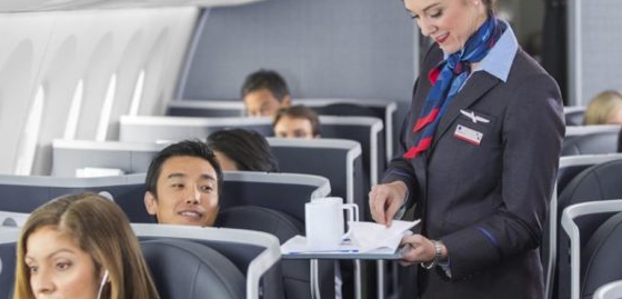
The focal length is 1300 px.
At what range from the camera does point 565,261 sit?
397 centimetres

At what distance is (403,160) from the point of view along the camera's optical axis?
3537 mm

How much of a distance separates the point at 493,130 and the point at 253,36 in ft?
22.1

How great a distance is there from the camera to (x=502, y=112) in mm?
3205

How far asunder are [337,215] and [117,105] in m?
4.83

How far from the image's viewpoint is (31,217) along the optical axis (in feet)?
10.4

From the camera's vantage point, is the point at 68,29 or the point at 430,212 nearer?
the point at 430,212

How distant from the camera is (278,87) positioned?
8198 millimetres

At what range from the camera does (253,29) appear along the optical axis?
387 inches

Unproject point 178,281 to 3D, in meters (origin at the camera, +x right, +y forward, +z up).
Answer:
(-0.33, 3.26, -0.33)

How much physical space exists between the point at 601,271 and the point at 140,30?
4.76 meters

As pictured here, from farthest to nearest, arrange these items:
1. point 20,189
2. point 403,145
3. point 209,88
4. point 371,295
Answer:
point 209,88 > point 371,295 > point 20,189 > point 403,145

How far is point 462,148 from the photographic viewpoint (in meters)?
3.26

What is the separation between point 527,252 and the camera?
335 centimetres

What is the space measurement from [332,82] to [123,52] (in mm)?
2236

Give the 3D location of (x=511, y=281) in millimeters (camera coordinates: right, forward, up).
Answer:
(514, 3326, -339)

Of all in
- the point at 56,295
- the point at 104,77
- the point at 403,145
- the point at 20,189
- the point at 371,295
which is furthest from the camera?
the point at 104,77

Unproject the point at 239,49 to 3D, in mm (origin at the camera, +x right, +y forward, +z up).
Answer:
(-543, 9866, 758)

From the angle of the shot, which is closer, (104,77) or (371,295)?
(371,295)

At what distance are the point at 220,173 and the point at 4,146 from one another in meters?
2.11

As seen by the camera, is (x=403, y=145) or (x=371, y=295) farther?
(x=371, y=295)

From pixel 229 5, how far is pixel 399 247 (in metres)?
6.43

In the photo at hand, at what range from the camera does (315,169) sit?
5.82m
